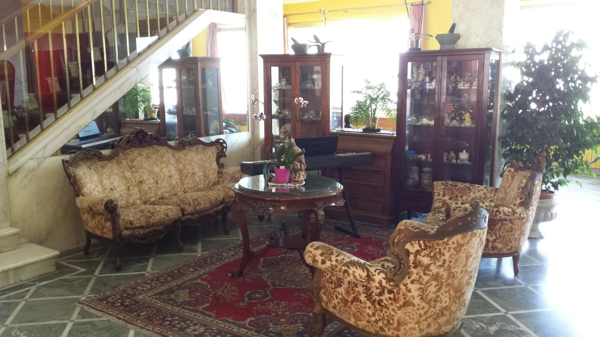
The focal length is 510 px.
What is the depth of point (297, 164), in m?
3.949
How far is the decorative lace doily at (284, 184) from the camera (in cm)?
389.5
